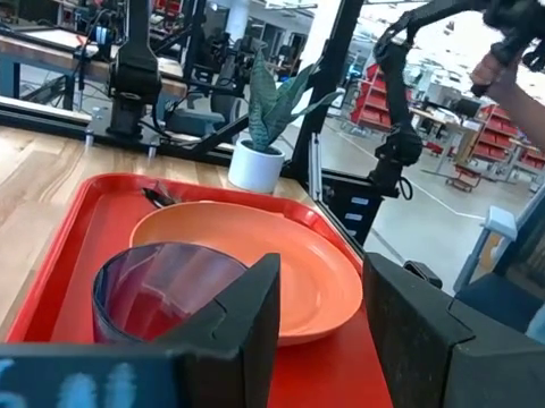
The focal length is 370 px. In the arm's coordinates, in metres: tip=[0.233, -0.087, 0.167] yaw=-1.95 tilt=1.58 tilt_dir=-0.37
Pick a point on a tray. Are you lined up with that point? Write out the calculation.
Tray: at (327, 372)
Spot straight below the gripper: below the image
Error right in the image: about 0.072 m
Error up in the image: about 0.161 m
Image right, in the arm's axes = (cos(yaw), sin(yaw)) = (cos(-1.95), sin(-1.95)) = (-0.370, -0.929)
Image up, in the arm's axes = (-sin(yaw), cos(yaw)) = (0.929, -0.370)
Move = error right * image right + error up * image up = 0.072 * (-0.370, -0.929) + 0.161 * (0.929, -0.370) = (0.123, -0.126) m
Goal = tip + move = (0.233, -0.087) + (0.123, -0.126) = (0.356, -0.213) m
Distance to move = sqrt(0.123^2 + (-0.126)^2) = 0.176 m
Lined up (within 0.02 m)? 0.176 >= 0.02, so no
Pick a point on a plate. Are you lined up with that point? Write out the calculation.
Plate: at (234, 228)
Spot straight below the gripper: below the image
Error right in the image: about -0.049 m
Error up in the image: about 0.361 m
Image right, in the arm's axes = (cos(yaw), sin(yaw)) = (cos(-1.95), sin(-1.95)) = (-0.370, -0.929)
Image up, in the arm's axes = (-sin(yaw), cos(yaw)) = (0.929, -0.370)
Move = error right * image right + error up * image up = -0.049 * (-0.370, -0.929) + 0.361 * (0.929, -0.370) = (0.353, -0.088) m
Goal = tip + move = (0.233, -0.087) + (0.353, -0.088) = (0.586, -0.175) m
Distance to move = sqrt(0.353^2 + (-0.088)^2) = 0.364 m
Lined up (within 0.02 m)? 0.364 >= 0.02, so no
